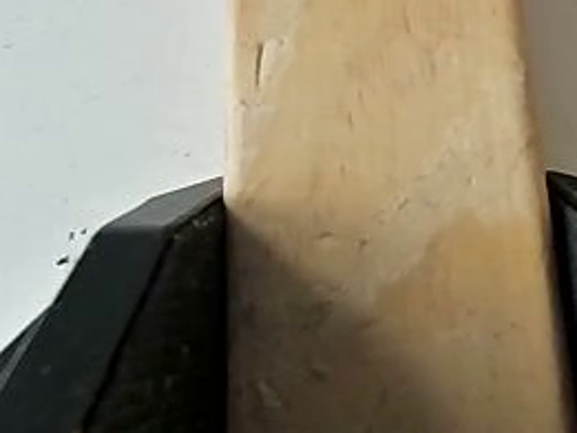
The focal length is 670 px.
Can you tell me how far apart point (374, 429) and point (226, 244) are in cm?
2.7

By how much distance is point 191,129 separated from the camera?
0.10m

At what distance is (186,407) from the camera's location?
0.244 feet

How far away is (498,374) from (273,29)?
0.05 metres

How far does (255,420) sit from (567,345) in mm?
35

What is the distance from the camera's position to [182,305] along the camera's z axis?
2.86 inches

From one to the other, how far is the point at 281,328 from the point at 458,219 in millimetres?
24

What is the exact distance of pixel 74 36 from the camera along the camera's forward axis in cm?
10.6

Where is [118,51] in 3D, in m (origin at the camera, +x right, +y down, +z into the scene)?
(-0.025, -0.025, 0.103)

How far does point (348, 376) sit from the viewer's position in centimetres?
7.6

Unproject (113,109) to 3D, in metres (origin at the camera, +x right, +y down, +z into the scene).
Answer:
(-0.025, -0.016, 0.101)

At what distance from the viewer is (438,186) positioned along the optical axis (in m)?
0.08

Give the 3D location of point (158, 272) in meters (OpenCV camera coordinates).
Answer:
(-0.013, 0.005, 0.069)

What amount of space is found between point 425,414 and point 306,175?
30 millimetres

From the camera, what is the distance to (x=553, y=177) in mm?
83

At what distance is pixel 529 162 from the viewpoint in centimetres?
7.7

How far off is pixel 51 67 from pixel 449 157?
0.209 ft

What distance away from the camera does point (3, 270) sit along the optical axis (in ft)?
0.34
